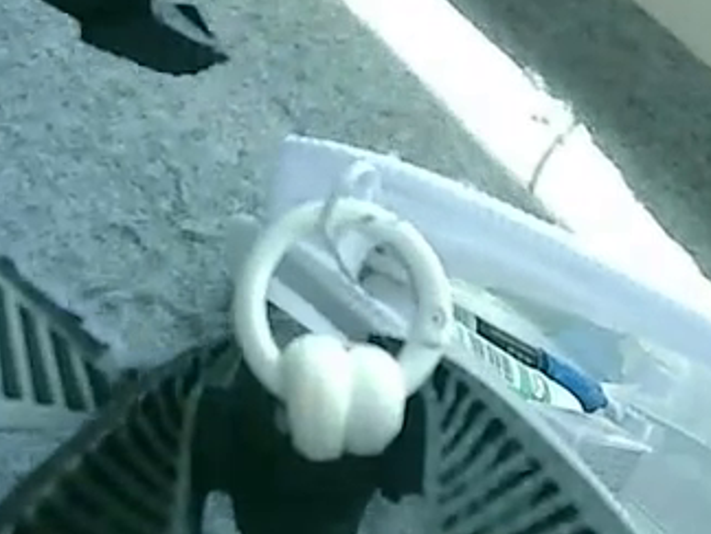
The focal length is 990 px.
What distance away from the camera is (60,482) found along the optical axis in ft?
0.325

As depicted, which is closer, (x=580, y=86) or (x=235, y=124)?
(x=235, y=124)

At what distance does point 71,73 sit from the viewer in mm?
341

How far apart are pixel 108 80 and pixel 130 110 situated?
0.015 metres

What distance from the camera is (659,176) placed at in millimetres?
434

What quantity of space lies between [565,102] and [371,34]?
0.094 meters

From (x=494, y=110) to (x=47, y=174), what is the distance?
190 mm

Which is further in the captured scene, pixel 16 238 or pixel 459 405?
pixel 16 238

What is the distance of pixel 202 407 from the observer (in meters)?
0.120

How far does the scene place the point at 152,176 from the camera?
33.0cm

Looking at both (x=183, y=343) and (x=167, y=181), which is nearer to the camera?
(x=183, y=343)

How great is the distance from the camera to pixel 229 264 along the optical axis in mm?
323

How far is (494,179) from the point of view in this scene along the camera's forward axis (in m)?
0.393

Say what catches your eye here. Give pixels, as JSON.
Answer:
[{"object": "white zipper ring", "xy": [341, 282]}]

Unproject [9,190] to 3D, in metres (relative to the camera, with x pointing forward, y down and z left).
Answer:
(0.308, -0.024, 0.107)

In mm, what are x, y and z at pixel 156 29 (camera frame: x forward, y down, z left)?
(117, -28, 24)

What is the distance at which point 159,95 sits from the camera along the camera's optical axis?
0.350 metres

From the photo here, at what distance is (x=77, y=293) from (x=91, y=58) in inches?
3.80
